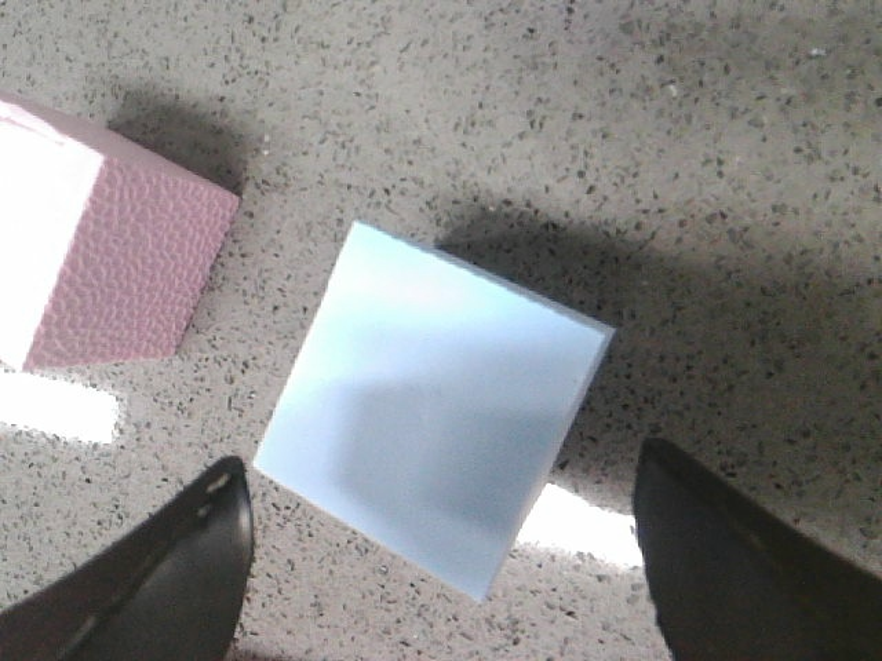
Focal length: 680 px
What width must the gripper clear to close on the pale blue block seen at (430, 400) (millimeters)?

58 millimeters

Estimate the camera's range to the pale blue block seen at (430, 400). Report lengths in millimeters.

139 millimeters

